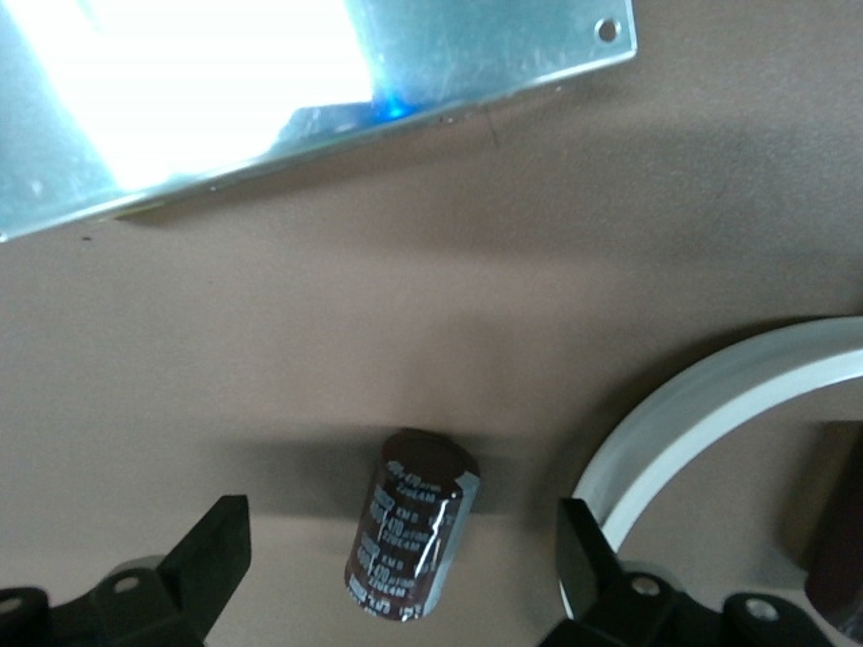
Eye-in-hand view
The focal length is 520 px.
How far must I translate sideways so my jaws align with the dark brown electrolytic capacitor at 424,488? My estimate is 0.7 centimeters to the right.
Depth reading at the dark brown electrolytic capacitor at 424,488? That's 13.8 centimeters.
